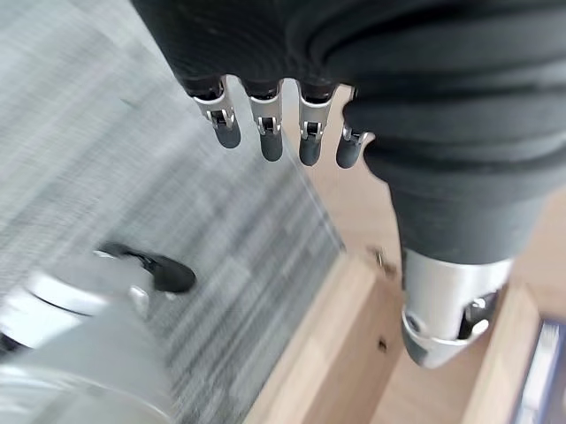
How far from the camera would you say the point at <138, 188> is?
53.4 centimetres from the camera.
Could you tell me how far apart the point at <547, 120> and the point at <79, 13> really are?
They're about 69.2 centimetres apart.
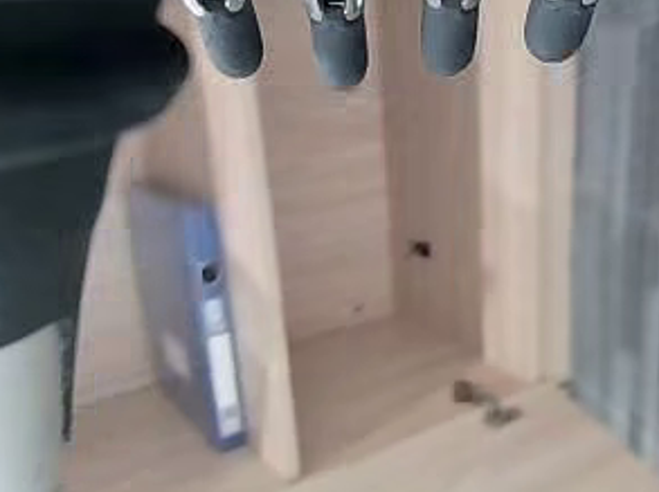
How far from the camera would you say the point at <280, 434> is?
77.7 centimetres from the camera.
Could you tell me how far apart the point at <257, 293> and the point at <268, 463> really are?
They're about 20.8 centimetres apart.
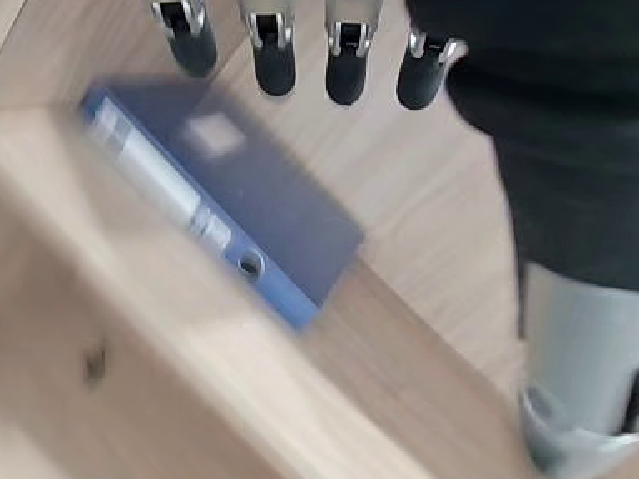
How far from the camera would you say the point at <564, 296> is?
7.1 centimetres from the camera.
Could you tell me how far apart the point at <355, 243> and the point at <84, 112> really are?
They're about 32.8 centimetres apart.
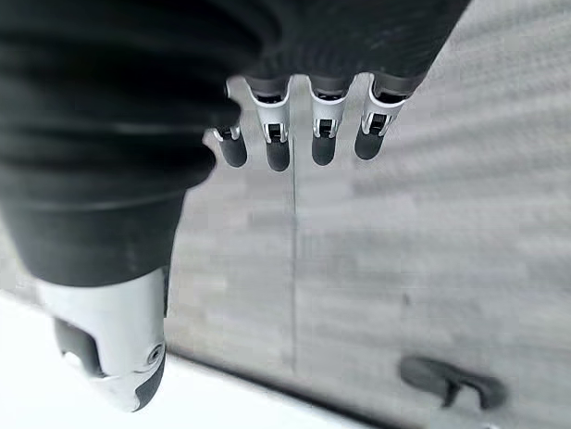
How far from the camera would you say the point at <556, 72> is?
49.6 centimetres from the camera.
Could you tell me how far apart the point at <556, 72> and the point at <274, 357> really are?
They're about 81.3 centimetres apart.
